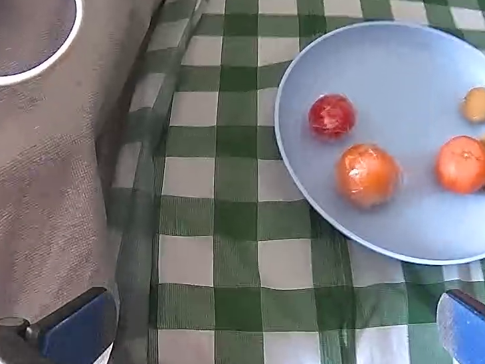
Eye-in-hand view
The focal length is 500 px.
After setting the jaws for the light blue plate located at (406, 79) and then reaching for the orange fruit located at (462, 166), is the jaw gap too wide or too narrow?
Too wide
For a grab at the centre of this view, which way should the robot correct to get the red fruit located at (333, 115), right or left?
Right
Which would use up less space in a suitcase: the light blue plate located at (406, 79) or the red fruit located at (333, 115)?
The red fruit
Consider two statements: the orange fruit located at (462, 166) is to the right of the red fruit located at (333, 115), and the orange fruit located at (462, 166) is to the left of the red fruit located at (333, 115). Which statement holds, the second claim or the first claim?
The first claim
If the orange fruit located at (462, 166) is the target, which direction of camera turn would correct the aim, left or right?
Right
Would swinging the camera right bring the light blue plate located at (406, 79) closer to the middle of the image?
Yes
